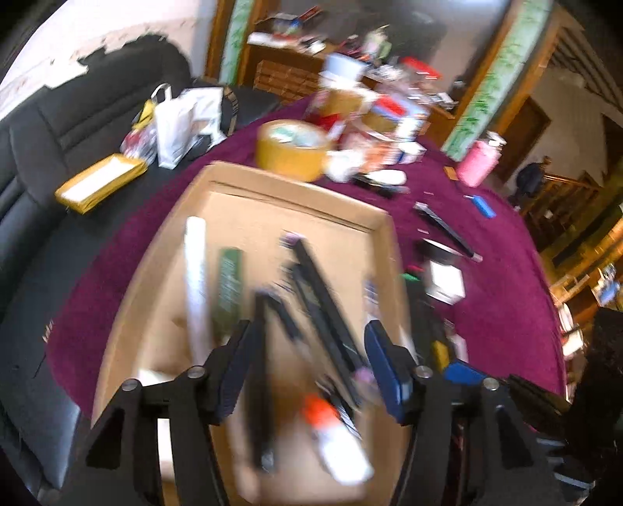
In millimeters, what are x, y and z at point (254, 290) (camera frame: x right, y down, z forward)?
(-46, 24, 190)

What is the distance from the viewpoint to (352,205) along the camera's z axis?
0.842ft

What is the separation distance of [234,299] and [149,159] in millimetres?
850

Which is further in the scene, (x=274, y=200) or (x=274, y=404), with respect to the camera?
(x=274, y=200)

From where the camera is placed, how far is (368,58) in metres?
0.864

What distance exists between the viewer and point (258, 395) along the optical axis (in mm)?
146

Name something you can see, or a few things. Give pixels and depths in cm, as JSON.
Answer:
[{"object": "cardboard tray", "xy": [218, 183], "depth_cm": 24.5}, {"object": "purple cloth", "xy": [506, 280], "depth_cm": 36.6}, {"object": "green tube", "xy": [230, 280], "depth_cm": 18.7}, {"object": "tape roll", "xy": [292, 150], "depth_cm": 28.4}]

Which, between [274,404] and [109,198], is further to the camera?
[109,198]

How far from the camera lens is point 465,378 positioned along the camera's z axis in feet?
0.412

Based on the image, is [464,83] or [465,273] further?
[464,83]

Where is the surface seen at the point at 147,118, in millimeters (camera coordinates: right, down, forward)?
(-651, -571, 664)

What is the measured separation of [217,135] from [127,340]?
3.228 feet

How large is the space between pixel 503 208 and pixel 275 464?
89.9 centimetres

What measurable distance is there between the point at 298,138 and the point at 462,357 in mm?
379

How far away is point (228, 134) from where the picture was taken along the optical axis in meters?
0.906

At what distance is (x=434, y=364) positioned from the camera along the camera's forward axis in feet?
0.678

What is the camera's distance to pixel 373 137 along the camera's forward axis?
32.2 cm

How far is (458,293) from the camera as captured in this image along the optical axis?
264mm
